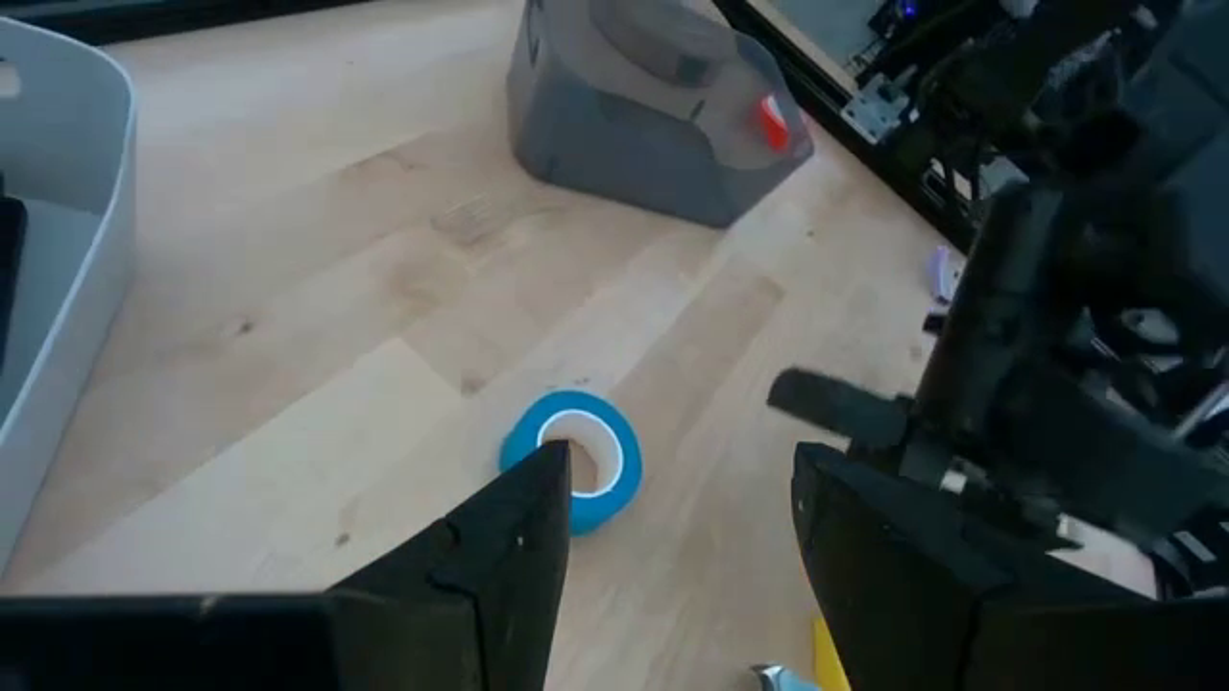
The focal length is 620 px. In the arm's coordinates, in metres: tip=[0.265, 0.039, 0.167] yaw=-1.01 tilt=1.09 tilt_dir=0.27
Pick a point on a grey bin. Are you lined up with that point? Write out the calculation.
Grey bin: at (70, 114)
Going straight down, the gripper lands at: (423, 657)
Gap right in the picture ≈ -0.171 m
Gap up in the picture ≈ 0.150 m
Picture right, in the arm's axes = (cos(yaw), sin(yaw)) = (cos(-1.01), sin(-1.01)) = (0.532, -0.847)
Picture up, in the arm's axes = (-sin(yaw), cos(yaw)) = (0.847, 0.532)
Move = gap right × picture right + gap up × picture up = -0.171 × (0.532, -0.847) + 0.150 × (0.847, 0.532) = (0.036, 0.225) m
New position = tip + move = (0.265, 0.039) + (0.036, 0.225) = (0.301, 0.264) m
Length of the move = √(0.036² + 0.225²) = 0.228 m
Lined up (within 0.02 m)? 0.228 ≥ 0.02, so no
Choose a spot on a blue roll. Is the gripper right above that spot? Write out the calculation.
Blue roll: at (569, 415)
Going straight down, the gripper lands at: (423, 657)
Gap right in the picture ≈ 0.041 m
Gap up in the picture ≈ 0.103 m
Picture right, in the arm's axes = (cos(yaw), sin(yaw)) = (cos(-1.01), sin(-1.01)) = (0.532, -0.847)
Picture up, in the arm's axes = (-sin(yaw), cos(yaw)) = (0.847, 0.532)
Move = gap right × picture right + gap up × picture up = 0.041 × (0.532, -0.847) + 0.103 × (0.847, 0.532) = (0.109, 0.020) m
New position = tip + move = (0.265, 0.039) + (0.109, 0.020) = (0.374, 0.059) m
Length of the move = √(0.109² + 0.020²) = 0.111 m
Lined up (within 0.02 m)? 0.111 ≥ 0.02, so no
